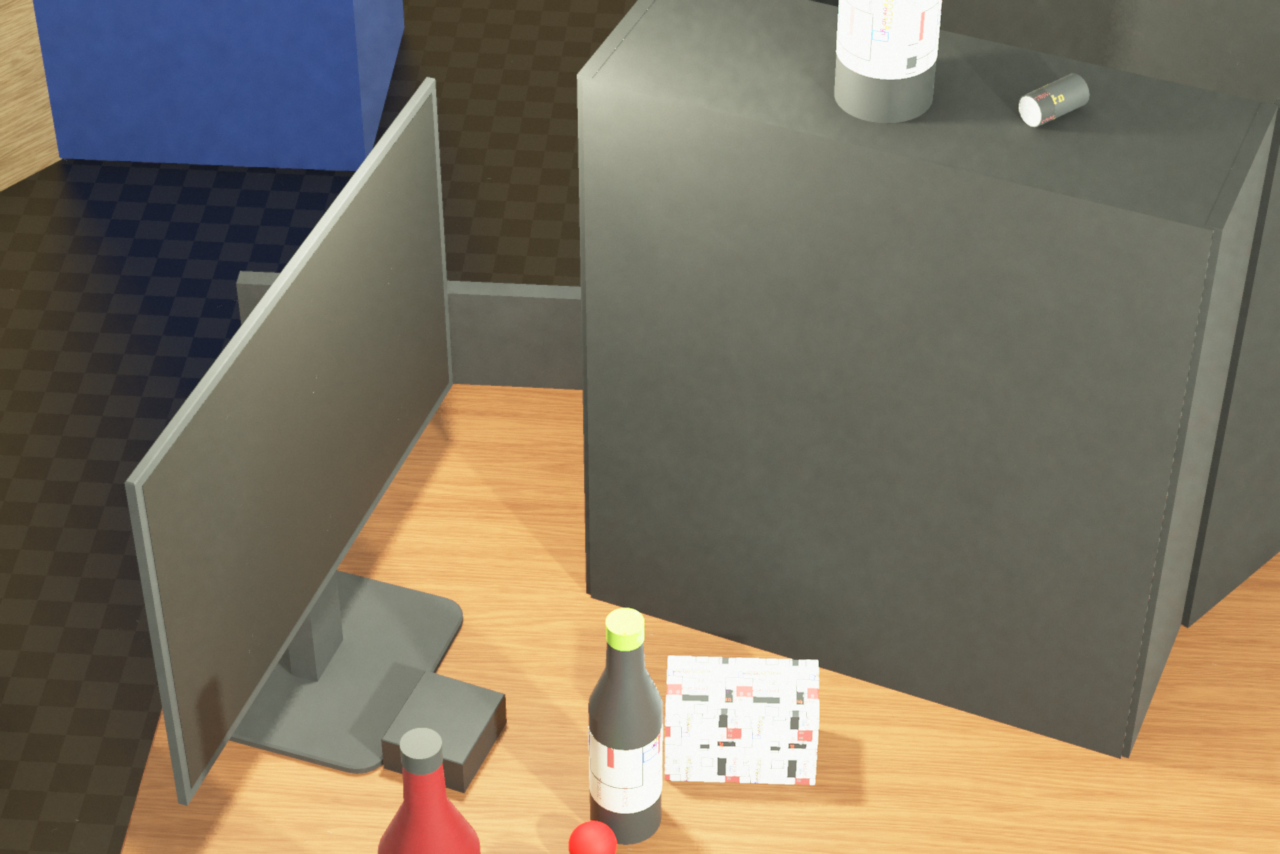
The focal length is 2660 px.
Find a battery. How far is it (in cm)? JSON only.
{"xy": [1053, 100], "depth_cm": 201.1}
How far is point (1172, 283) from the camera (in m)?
1.965
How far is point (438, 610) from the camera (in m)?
2.412
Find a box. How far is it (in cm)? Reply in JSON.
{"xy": [741, 720], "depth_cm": 221.8}
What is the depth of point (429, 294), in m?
2.372
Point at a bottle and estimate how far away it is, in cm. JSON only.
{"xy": [625, 736], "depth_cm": 213.0}
